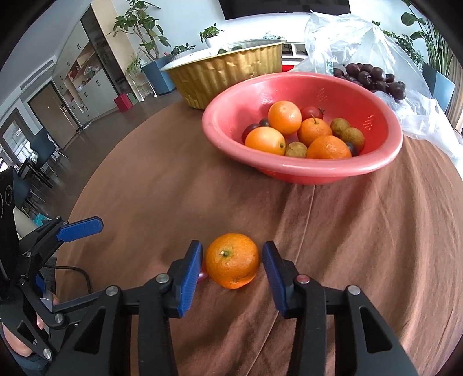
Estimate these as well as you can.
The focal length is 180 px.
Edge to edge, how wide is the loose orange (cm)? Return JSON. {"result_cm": 3.7}
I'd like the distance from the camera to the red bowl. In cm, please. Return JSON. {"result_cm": 8.0}
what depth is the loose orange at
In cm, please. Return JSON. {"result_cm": 10.4}
